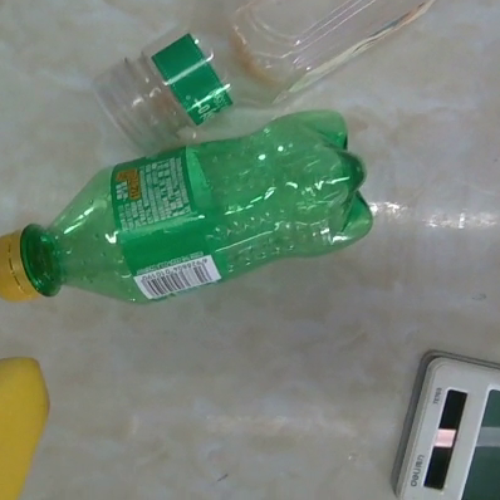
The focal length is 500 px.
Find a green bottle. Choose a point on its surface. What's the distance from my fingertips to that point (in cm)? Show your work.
Where the fingertips would meet: pixel (292, 386), depth ≈ 9.4 cm
Green bottle: pixel (175, 221), depth ≈ 18.6 cm
Ahead = object depth − fingertip depth = 18.6 − 9.4 = 9.2 cm
Right of the fingertips ≈ -4.3 cm
Down from the fingertips ≈ -2.8 cm
Total distance = √(ahead² + right² + down²) = √(9.2² + (-4.3)² + (-2.8)²) = 10.5 cm
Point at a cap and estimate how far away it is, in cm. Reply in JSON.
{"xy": [10, 283], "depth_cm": 20.2}
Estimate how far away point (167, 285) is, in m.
0.196
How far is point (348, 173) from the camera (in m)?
0.201
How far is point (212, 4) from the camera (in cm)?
24.4
